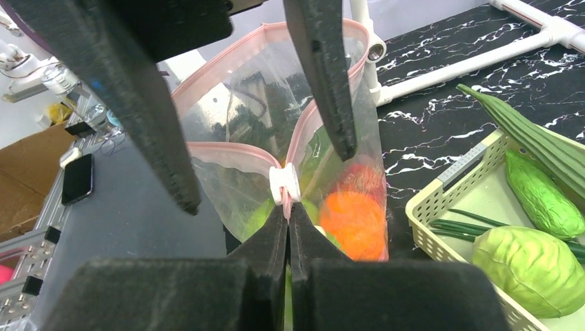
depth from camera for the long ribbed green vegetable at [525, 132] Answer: Approx. 0.360m
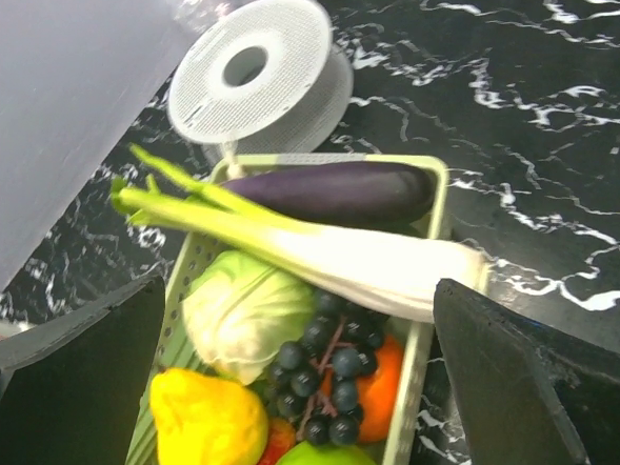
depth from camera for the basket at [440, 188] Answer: Approx. 0.312m
